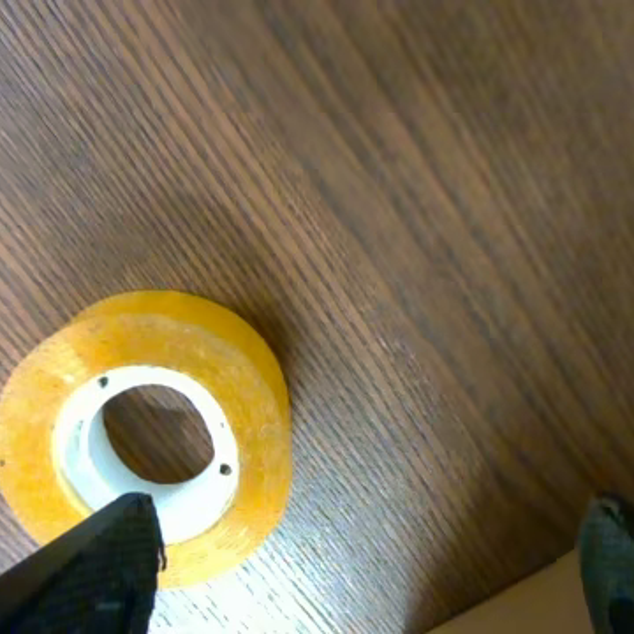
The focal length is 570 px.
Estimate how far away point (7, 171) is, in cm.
10.8
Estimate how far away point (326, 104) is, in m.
0.113
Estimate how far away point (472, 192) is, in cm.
12.1
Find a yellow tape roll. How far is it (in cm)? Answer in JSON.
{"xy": [155, 337], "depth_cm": 10.1}
